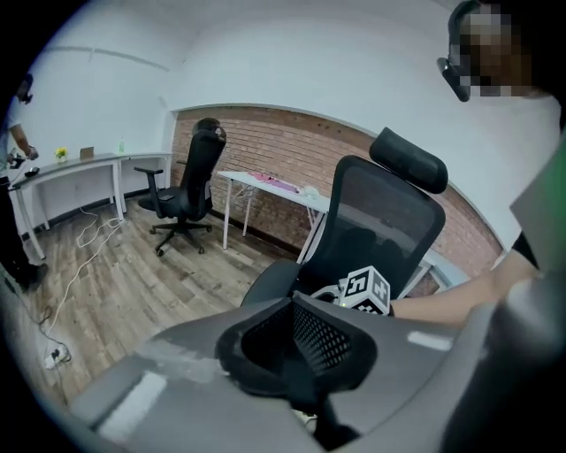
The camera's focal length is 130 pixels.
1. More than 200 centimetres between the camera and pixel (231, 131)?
no
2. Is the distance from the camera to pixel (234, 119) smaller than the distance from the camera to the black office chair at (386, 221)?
no
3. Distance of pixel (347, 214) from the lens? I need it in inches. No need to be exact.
approximately 18 inches
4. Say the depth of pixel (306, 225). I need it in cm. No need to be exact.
approximately 137 centimetres
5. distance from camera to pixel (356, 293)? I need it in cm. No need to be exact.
approximately 19 centimetres
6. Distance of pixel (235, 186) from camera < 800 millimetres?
no
